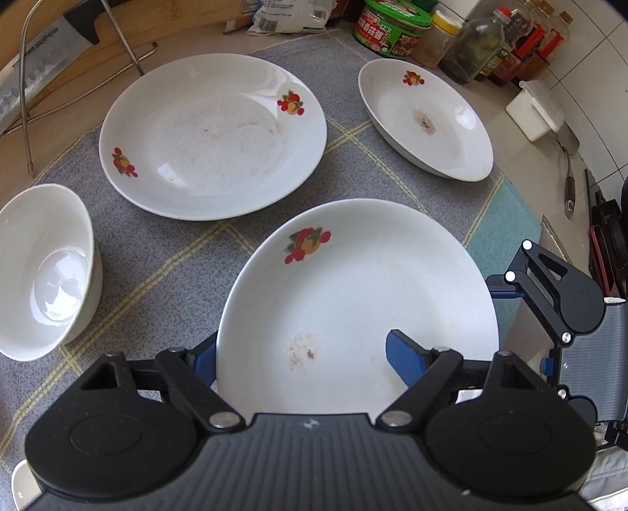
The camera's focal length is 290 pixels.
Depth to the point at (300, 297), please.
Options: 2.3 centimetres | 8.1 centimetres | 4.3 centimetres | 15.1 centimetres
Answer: 15.1 centimetres
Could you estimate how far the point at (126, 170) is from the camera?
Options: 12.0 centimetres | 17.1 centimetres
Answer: 17.1 centimetres
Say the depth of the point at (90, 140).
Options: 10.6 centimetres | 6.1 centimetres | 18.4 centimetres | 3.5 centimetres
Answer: 18.4 centimetres
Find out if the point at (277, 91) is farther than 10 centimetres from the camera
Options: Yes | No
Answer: Yes
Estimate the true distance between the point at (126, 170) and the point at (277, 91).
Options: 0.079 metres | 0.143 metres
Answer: 0.143 metres
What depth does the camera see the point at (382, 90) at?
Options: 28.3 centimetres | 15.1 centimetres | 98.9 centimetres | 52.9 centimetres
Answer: 28.3 centimetres
